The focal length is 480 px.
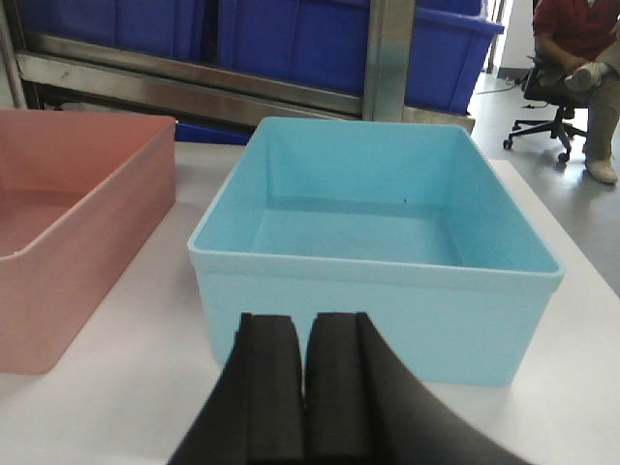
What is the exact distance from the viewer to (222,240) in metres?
0.396

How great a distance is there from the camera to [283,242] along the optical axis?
1.711 ft

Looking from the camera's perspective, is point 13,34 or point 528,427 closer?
point 528,427

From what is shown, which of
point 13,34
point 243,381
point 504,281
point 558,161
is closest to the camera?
point 243,381

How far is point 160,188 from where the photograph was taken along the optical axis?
545 mm

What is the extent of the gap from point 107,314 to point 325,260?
22.2 cm

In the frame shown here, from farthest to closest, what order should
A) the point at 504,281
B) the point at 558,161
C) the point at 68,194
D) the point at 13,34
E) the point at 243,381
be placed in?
the point at 558,161 > the point at 13,34 > the point at 68,194 > the point at 504,281 > the point at 243,381

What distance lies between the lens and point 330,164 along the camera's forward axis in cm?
58.8

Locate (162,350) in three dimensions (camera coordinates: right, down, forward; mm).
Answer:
(-117, 106, 381)

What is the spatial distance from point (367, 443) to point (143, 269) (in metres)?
0.435

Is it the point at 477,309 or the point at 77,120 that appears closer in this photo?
the point at 477,309

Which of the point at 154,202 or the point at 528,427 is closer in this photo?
the point at 528,427

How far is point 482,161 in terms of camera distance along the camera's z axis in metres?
0.465

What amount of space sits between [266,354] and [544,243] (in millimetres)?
280

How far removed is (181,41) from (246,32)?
0.353 ft

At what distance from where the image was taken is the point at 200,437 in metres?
0.072

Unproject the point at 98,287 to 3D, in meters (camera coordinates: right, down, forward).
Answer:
(-0.184, 0.062, 0.420)

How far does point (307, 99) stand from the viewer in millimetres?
793

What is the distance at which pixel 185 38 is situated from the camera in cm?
78.9

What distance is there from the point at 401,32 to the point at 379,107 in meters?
0.111

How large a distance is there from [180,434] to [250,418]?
273 mm

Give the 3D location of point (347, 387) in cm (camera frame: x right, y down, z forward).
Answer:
(0.7, 3.3, 9.3)

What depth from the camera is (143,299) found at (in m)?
0.436
